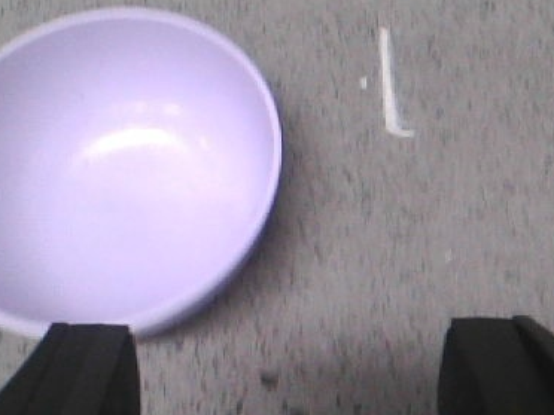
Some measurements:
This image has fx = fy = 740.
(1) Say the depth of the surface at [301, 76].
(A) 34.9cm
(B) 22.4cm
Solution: A
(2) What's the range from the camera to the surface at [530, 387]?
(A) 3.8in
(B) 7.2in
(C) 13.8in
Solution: A
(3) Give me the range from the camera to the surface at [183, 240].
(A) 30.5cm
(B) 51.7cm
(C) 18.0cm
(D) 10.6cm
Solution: A
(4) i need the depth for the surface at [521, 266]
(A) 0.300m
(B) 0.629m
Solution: A
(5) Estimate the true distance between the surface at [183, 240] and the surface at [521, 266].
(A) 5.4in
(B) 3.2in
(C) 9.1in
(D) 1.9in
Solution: A
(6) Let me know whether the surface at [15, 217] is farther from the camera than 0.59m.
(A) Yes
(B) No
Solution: B
